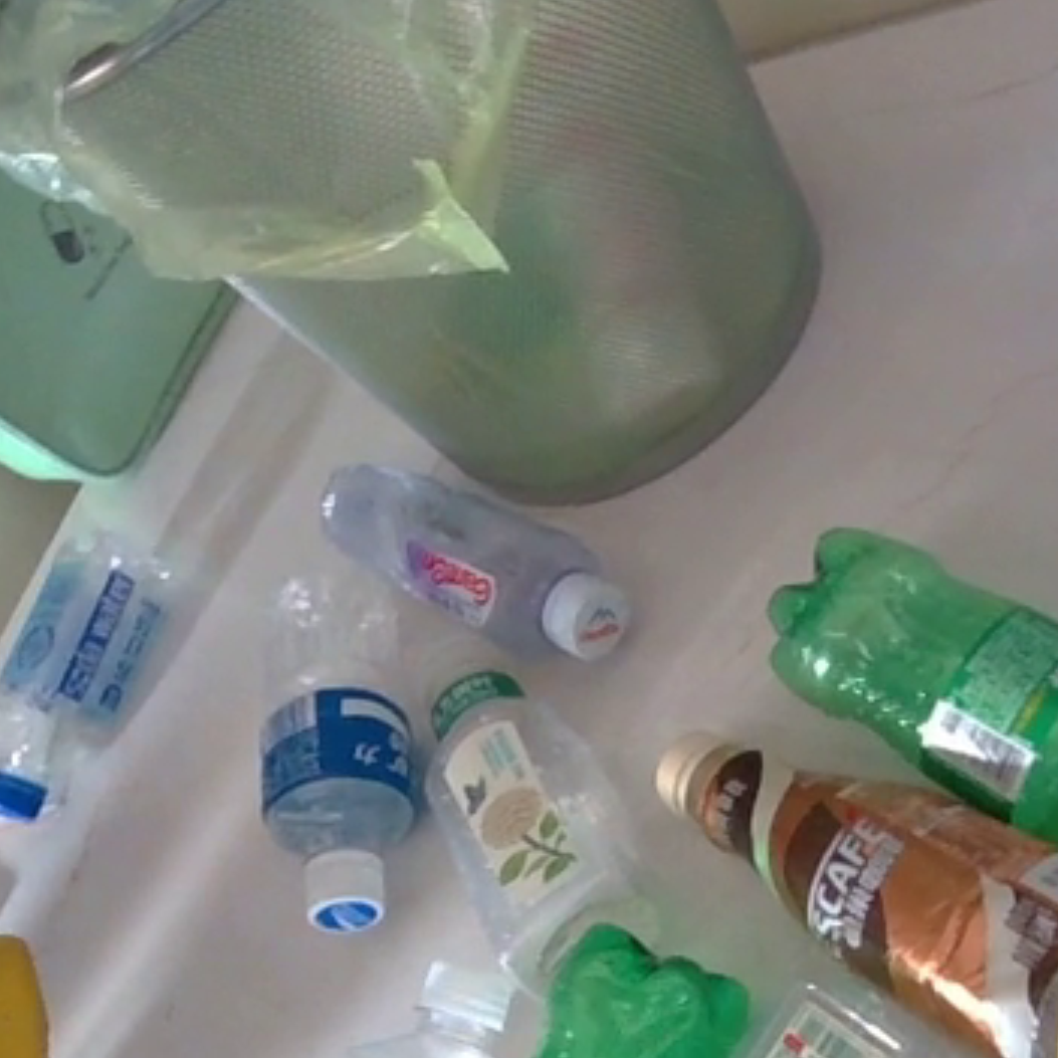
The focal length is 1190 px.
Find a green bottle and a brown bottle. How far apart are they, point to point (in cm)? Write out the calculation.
Green bottle: at (1029, 718), depth ≈ 32.6 cm
Brown bottle: at (935, 899), depth ≈ 31.2 cm
Difference in the image plane ≈ 5.5 cm
Depth difference = 32.6 − 31.2 = 1.4 cm
Straight-line distance = √(difference in the image plane² + depth difference²) = √(5.5² + 1.4²) = 5.7 cm
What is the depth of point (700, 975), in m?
0.354
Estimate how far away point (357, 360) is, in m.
0.487
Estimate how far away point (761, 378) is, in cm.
51.7
